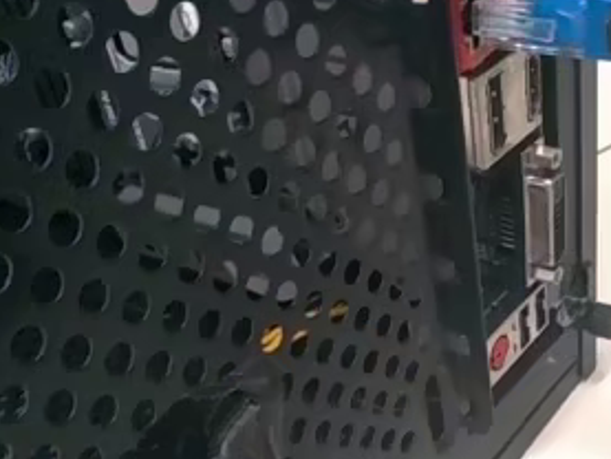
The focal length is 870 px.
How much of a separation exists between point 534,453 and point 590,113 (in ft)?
0.31

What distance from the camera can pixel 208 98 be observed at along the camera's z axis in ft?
0.40

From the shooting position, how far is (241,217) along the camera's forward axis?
0.13 metres

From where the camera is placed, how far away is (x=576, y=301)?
23.3 cm

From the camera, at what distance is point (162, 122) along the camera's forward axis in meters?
0.12

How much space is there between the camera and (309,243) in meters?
0.15

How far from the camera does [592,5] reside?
15.5 cm

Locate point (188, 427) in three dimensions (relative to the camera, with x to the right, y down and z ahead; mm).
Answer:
(-14, 24, 104)

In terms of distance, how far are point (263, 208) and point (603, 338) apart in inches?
5.67

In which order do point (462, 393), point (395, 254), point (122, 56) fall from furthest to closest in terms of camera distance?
point (462, 393) > point (395, 254) > point (122, 56)

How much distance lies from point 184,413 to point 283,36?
5.7 cm

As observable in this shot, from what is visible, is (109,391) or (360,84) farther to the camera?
(360,84)

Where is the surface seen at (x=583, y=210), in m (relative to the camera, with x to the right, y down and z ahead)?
(0.074, -0.005, 0.227)

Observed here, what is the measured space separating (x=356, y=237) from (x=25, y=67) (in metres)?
0.07

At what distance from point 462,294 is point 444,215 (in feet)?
0.07

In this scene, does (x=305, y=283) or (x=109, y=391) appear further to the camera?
(x=305, y=283)

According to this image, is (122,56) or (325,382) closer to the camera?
(122,56)

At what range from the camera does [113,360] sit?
120 mm

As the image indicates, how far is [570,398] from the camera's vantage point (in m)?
0.25

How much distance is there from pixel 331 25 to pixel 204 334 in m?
0.05

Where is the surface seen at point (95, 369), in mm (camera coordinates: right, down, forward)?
(-28, 19, 118)

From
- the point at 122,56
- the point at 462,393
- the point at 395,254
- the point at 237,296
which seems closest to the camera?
the point at 122,56

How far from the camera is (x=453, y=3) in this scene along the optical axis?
0.535ft
